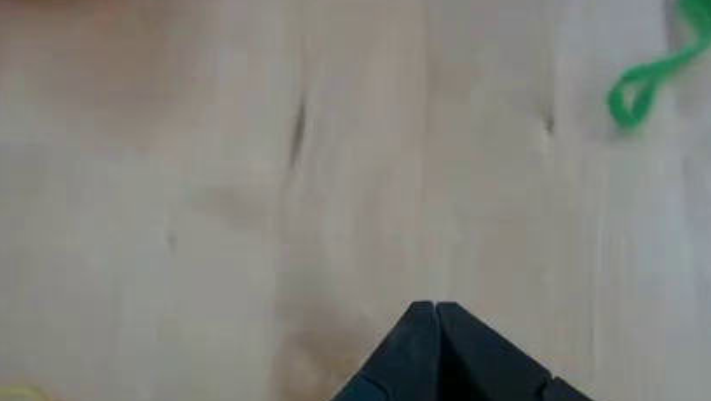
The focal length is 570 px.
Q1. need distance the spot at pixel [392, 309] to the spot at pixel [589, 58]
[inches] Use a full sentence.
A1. The spot at pixel [589, 58] lies at a distance from the spot at pixel [392, 309] of about 4.7 inches.

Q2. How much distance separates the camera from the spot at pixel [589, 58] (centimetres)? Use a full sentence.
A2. From where the picture was taken, the spot at pixel [589, 58] is about 20.8 centimetres away.

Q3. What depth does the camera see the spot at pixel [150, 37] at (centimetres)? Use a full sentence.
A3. The spot at pixel [150, 37] has a depth from the camera of 19.4 centimetres.

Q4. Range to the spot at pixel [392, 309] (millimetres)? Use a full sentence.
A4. Relative to the camera, the spot at pixel [392, 309] sits at a depth of 174 millimetres.

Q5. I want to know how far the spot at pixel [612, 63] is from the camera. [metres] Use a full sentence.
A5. In this image, the depth of the spot at pixel [612, 63] is roughly 0.208 metres.

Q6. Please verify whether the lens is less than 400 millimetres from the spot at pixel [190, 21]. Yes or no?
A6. Yes

